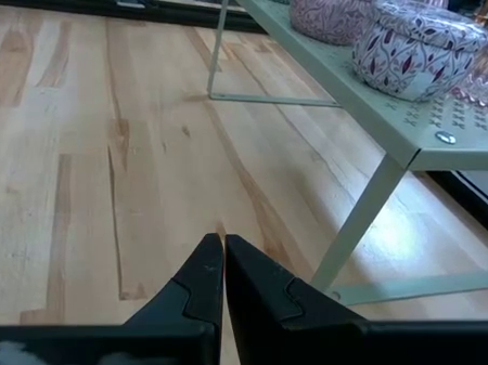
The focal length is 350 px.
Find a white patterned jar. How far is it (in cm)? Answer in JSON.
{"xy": [416, 48], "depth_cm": 17.2}
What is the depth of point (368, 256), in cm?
29.4
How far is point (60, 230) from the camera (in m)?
0.256
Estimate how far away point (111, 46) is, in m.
0.525
